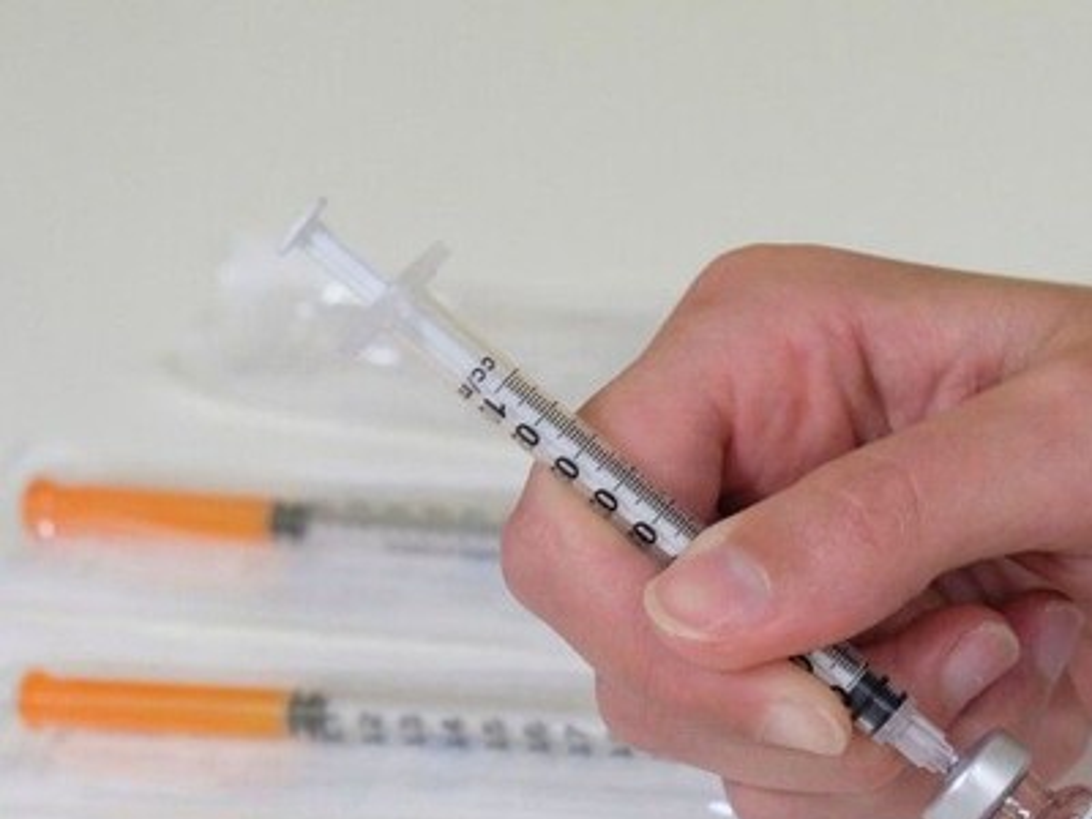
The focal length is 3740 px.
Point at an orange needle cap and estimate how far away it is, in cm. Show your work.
Position in the image: (143, 511)
Endpoints: (23, 506), (271, 520)
Span in pixels = √((271 − 23)² + (520 − 506)²) = 248 px
Real span ≈ 3.7 cm
Depth = focal length × real span / span in pixels = 3740 × 3.7 / 248 = 55.8 cm
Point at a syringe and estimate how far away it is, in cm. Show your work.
Position in the image: (591, 462)
Endpoints: (301, 222), (951, 763)
Span in pixels = √((951 − 301)² + (763 − 222)²) = 846 px
Real span ≈ 10.8 cm
Depth = focal length × real span / span in pixels = 3740 × 10.8 / 846 = 47.7 cm
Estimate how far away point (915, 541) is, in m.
0.468
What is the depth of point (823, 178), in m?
0.598
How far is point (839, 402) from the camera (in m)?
0.517
